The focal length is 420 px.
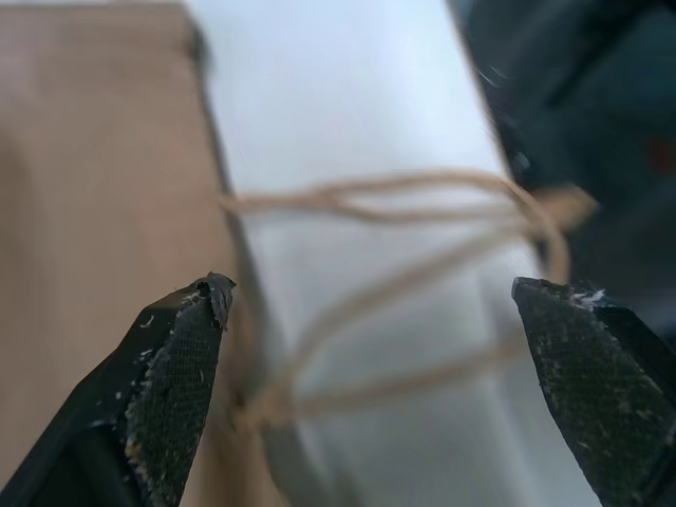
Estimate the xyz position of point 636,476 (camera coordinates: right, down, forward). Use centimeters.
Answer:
(4.6, 3.4, 6.3)

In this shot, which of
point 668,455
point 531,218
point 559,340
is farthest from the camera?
point 531,218

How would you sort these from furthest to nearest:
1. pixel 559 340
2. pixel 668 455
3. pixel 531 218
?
pixel 531 218, pixel 559 340, pixel 668 455

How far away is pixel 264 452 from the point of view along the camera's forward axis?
0.133 metres

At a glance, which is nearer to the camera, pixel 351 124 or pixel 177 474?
pixel 177 474

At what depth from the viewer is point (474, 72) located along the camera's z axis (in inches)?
5.93

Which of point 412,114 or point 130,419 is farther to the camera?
point 412,114

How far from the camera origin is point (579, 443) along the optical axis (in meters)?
0.077

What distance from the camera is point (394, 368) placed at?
0.131 metres

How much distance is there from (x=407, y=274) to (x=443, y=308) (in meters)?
0.016

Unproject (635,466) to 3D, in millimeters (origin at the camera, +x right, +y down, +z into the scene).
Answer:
(46, 33, 63)

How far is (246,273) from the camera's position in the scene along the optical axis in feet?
0.495

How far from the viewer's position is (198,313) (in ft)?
0.276

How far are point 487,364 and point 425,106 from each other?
0.298 feet

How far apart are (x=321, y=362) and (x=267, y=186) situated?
67mm

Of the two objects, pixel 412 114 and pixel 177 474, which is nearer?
pixel 177 474

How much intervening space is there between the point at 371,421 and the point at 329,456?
0.017 meters

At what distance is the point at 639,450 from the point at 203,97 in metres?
0.176

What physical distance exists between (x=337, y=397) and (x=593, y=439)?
76 millimetres

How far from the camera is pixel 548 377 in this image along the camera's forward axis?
8.7 centimetres

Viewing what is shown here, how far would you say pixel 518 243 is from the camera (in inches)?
5.15

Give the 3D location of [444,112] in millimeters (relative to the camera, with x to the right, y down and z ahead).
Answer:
(38, -50, 147)

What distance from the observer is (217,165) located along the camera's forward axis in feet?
0.533
